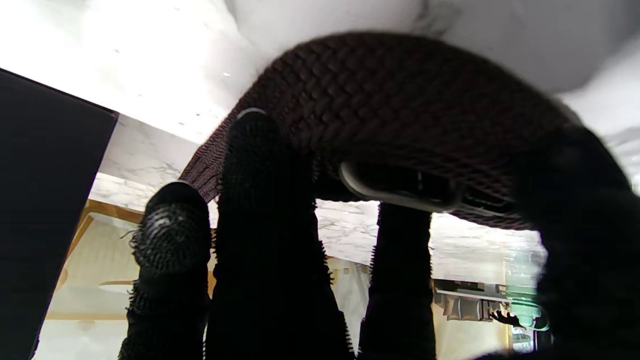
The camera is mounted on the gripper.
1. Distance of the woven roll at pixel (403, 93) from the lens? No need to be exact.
79 millimeters
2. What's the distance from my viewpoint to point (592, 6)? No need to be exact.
72 millimeters
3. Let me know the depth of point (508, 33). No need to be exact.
82 millimeters
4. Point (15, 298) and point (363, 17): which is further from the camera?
point (15, 298)
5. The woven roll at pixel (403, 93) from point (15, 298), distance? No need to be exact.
165 millimeters
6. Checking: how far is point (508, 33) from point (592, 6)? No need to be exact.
17 millimeters
